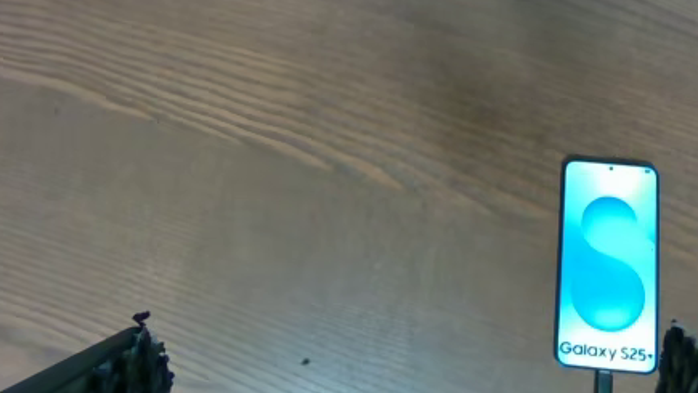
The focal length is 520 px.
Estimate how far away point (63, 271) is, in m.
0.407
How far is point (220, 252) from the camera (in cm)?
40.9
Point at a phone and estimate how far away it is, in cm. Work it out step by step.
Pixel: (608, 263)
Edges: (605, 370), (611, 158)
Size in pixels = sqrt((611 - 605)^2 + (370 - 158)^2) = 212 px
Real size ≈ 16.0 cm
Distance = focal length * real size / size in pixels = 520 * 16.0 / 212 = 39.2 cm
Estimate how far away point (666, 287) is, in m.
0.399
